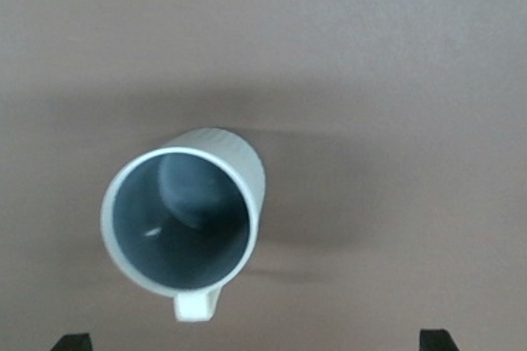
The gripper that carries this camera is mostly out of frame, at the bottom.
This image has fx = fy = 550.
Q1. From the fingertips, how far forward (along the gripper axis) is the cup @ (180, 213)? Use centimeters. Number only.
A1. 22.9

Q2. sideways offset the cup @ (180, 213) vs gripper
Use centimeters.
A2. left by 6.7

